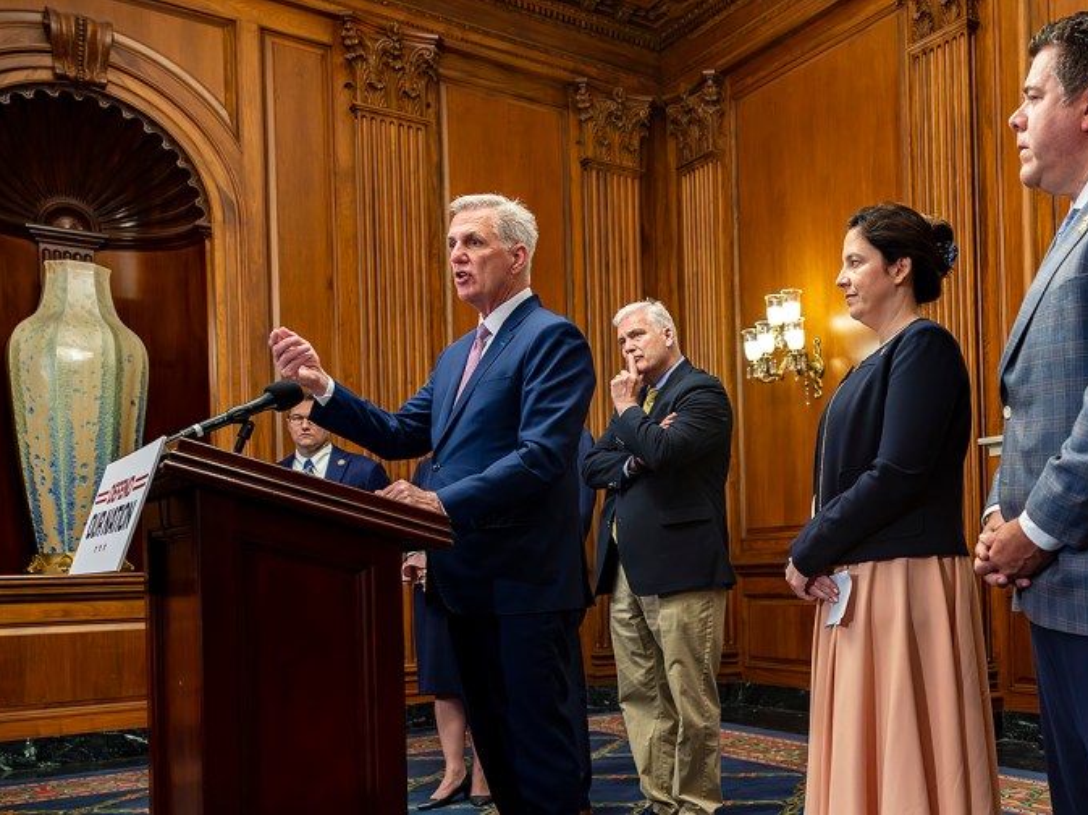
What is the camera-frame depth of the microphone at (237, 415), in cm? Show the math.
Opposite edges: (171, 440), (290, 380)
Physical size parallel to the image plane ≈ 21.6 cm
Size in pixels = √((290 - 171)² + (440 - 380)²) = 133 px
Focal length ≈ 1200 px
Distance from the camera = focal length × physical size / size in pixels = 1200 × 21.6 / 133 = 194.9 cm
